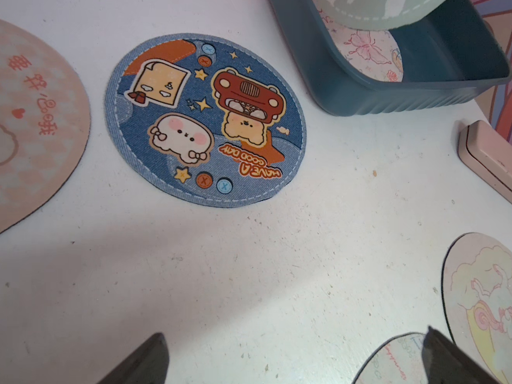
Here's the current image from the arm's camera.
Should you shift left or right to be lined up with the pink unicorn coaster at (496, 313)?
Right.
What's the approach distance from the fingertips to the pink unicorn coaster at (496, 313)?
0.150 m.
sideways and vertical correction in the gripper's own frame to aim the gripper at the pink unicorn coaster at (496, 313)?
0.237 m right and 0.157 m down.
